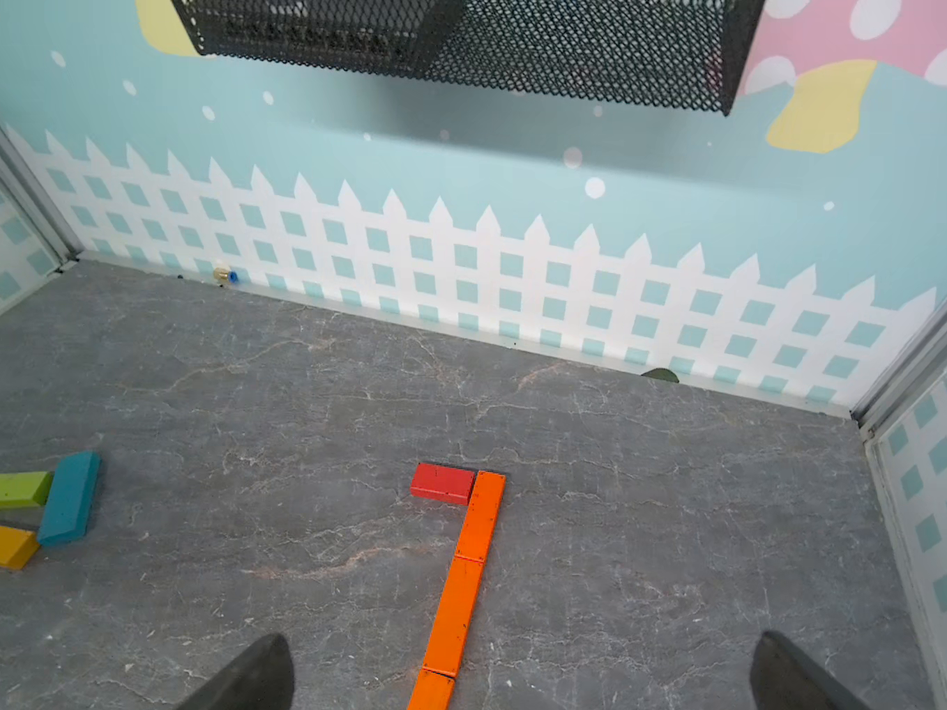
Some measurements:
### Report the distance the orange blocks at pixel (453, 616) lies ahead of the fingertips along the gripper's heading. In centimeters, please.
The remaining forward travel before the fingers are even with the orange blocks at pixel (453, 616) is 22.3 cm.

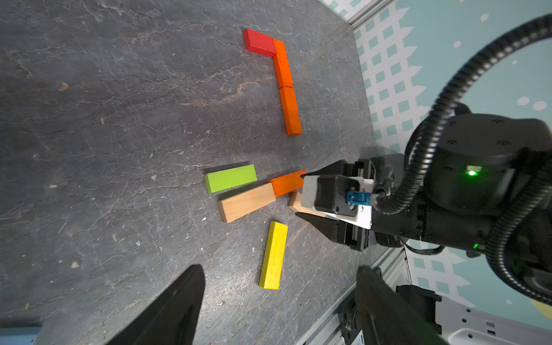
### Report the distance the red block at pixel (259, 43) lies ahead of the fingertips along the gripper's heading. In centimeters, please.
The remaining forward travel before the fingers are even with the red block at pixel (259, 43) is 34.2 cm.

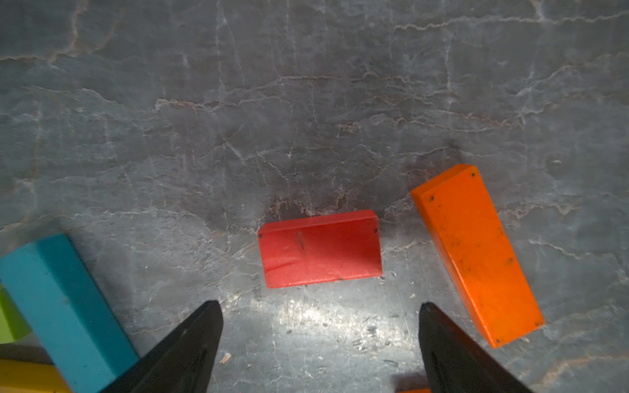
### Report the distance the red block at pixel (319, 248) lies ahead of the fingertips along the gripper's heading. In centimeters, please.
The remaining forward travel before the fingers are even with the red block at pixel (319, 248) is 2.4 cm.

